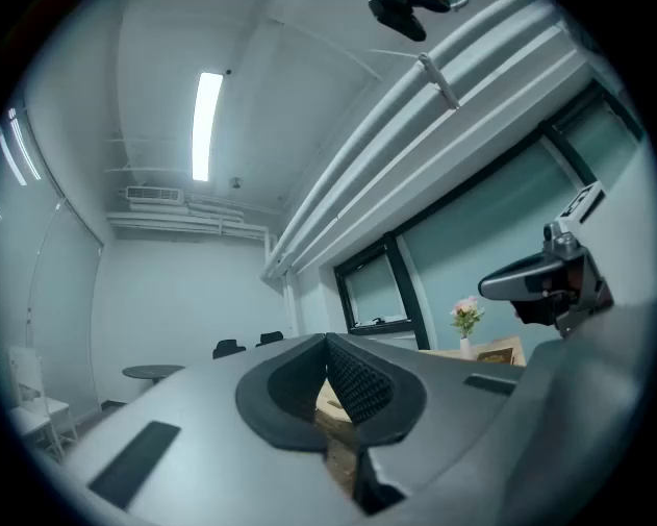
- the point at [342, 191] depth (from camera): 3.8 feet
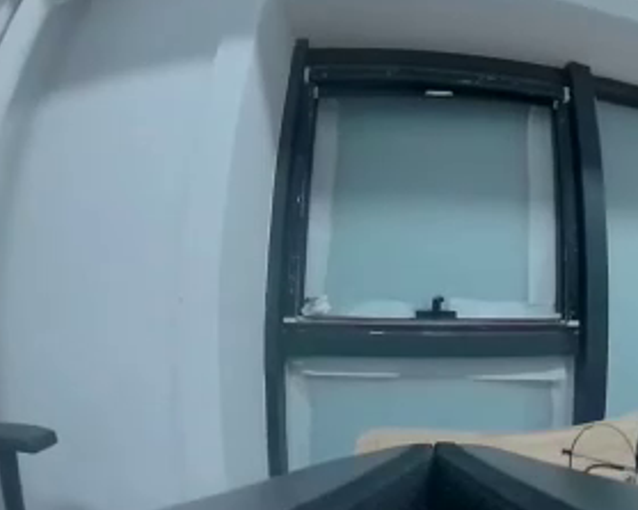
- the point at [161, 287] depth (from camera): 2.5 feet
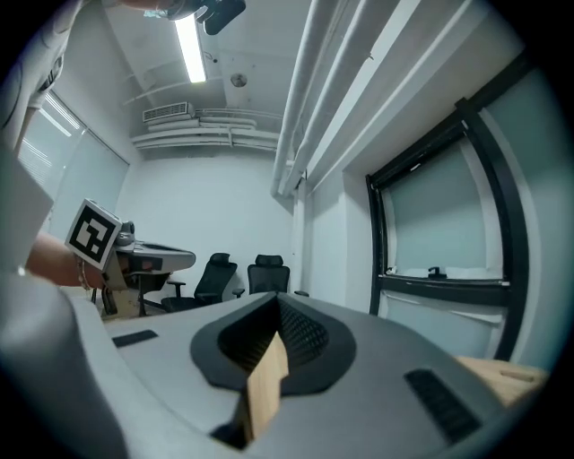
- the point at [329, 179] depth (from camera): 4.3 feet
